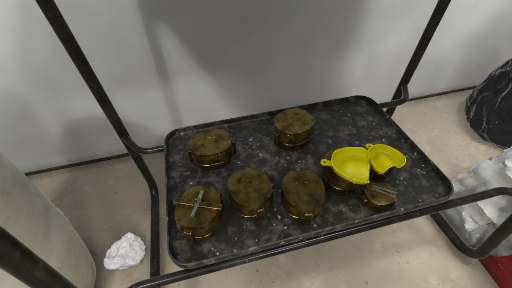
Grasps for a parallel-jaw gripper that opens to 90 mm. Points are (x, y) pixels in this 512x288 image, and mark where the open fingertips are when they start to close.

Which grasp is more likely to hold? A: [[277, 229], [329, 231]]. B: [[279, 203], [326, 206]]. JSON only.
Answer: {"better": "B", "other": "misses"}

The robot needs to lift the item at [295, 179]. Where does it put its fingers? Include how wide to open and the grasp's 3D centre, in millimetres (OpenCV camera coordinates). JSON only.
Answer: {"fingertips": [[279, 199], [326, 206]], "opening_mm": 90, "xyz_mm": [89, 112, 538]}

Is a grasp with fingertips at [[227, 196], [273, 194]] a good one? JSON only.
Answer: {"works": true}

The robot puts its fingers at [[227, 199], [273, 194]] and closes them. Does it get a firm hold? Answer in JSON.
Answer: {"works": true}

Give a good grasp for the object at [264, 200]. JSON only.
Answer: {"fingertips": [[227, 198], [273, 194]]}

